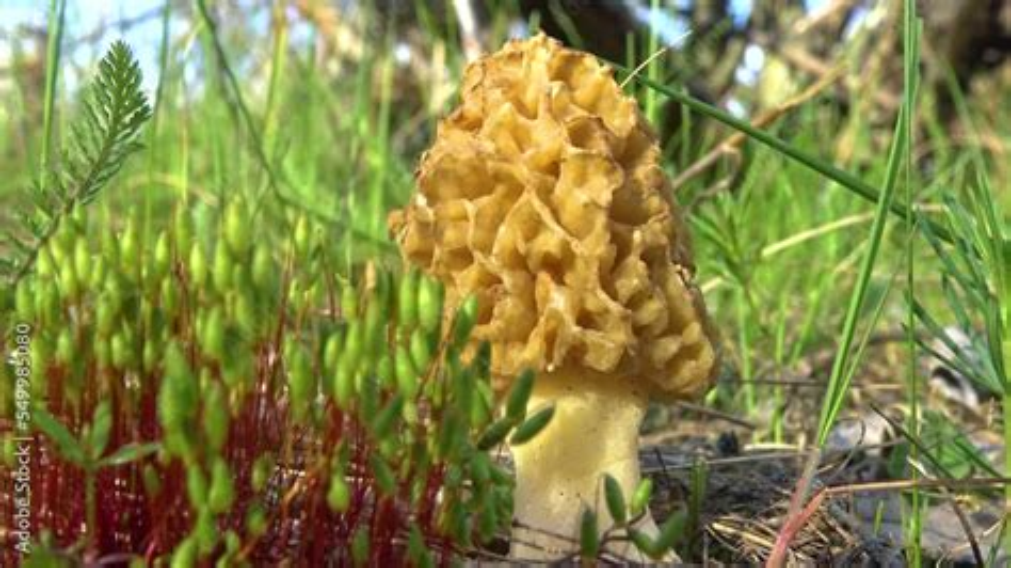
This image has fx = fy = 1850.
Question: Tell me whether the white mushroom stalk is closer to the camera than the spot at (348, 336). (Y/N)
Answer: N

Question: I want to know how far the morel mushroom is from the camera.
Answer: 205 mm

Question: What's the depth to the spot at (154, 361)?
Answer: 178 mm

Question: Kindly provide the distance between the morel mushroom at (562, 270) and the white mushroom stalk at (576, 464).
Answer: 22 mm

